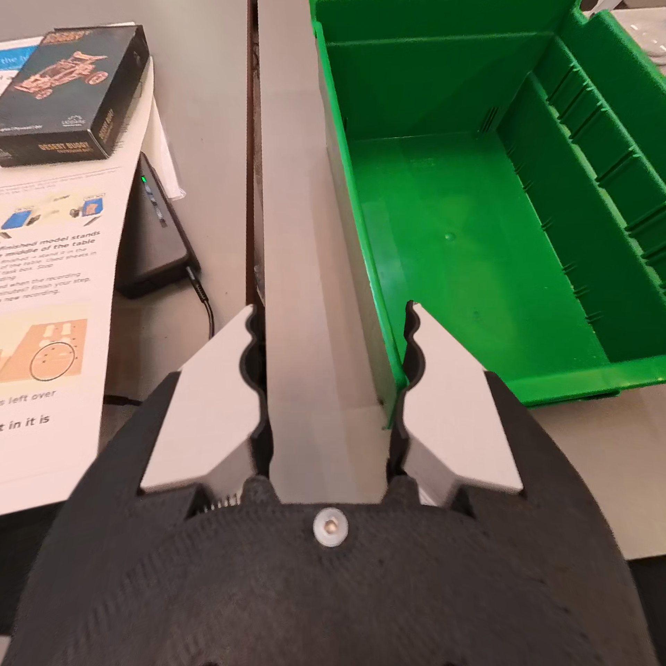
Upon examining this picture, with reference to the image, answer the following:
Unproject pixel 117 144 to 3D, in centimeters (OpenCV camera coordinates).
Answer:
(-19.1, -16.7, 24.8)

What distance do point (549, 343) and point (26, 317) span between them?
35.7 centimetres

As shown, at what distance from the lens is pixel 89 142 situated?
0.734 feet

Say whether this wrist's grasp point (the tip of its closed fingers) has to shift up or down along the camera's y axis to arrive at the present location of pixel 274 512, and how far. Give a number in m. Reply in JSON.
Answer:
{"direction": "down", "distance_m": 0.048}

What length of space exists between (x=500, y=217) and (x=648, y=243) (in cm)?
10.4

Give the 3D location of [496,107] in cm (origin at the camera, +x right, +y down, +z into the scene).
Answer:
(16.3, -22.6, 28.0)

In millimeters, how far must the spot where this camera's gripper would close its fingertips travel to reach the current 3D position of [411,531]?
115

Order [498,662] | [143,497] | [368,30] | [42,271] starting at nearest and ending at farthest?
[498,662], [143,497], [42,271], [368,30]

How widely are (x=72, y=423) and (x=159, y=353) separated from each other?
7.0 centimetres

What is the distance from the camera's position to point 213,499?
0.209 ft

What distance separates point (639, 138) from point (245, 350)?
0.951 ft

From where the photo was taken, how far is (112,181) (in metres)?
0.220

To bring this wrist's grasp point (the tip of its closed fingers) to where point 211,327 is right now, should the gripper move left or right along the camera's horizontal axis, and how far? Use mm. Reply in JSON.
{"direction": "left", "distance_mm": 86}

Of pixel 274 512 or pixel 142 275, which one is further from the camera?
pixel 142 275

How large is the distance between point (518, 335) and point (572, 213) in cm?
11.5

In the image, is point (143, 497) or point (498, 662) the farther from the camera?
point (143, 497)

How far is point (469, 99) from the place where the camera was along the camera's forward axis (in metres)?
0.269

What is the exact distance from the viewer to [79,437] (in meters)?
0.139

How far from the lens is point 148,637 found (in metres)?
0.038

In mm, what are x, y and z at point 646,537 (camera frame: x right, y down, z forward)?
(202, 132, 180)

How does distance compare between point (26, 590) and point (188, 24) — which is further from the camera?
point (188, 24)

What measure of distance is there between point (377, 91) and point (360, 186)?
0.259 feet

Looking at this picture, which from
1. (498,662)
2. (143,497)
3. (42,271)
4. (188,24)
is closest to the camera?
(498,662)

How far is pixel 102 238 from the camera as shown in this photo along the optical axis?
190mm

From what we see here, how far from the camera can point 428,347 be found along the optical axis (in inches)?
3.91

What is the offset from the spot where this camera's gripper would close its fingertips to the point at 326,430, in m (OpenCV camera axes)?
(-0.004, 0.083, 0.043)

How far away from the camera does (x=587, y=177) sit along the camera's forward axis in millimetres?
220
